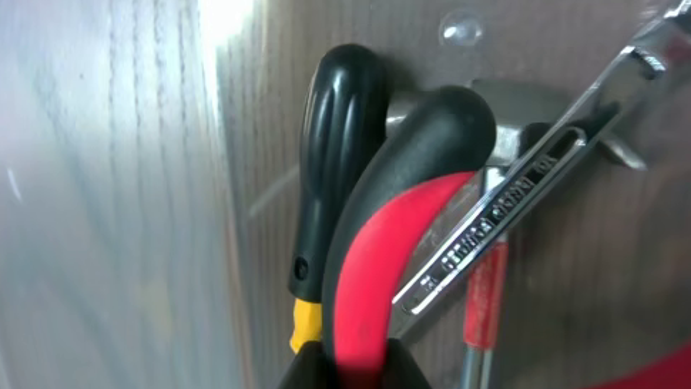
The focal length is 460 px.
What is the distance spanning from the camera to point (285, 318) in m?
0.17

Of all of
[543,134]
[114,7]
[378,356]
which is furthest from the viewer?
[114,7]

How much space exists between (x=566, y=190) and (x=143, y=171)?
0.14 meters

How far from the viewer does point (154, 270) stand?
177 millimetres

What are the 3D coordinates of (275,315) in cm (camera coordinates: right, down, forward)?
(-2.6, 4.5, 17.2)

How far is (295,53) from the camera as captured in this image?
0.15 meters

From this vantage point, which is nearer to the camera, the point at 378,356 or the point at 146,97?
the point at 378,356

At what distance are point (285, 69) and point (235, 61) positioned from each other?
1.7 cm

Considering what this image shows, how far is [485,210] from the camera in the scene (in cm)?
13.1

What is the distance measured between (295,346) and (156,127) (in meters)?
0.09

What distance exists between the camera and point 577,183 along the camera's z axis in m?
0.14

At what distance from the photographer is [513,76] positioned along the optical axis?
13.5 cm

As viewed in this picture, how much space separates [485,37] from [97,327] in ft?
0.60

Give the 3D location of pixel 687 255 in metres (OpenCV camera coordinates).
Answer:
(0.104, 0.019, 0.138)

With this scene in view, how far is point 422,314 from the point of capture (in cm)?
15.6

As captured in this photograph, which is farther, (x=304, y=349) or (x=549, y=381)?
(x=549, y=381)

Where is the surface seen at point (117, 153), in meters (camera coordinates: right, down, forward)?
(-0.082, -0.015, 0.167)

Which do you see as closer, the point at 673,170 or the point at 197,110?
the point at 673,170

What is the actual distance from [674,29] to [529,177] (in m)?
0.06

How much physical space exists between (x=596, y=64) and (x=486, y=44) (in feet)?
0.10

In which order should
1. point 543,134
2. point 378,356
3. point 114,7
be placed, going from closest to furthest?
point 378,356, point 543,134, point 114,7

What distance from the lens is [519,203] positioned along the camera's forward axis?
129mm

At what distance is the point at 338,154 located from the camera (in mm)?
130
